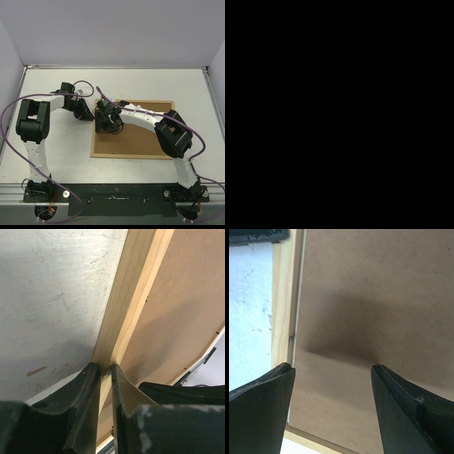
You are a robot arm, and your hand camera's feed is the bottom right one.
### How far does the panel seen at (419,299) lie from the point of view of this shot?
12.5 cm

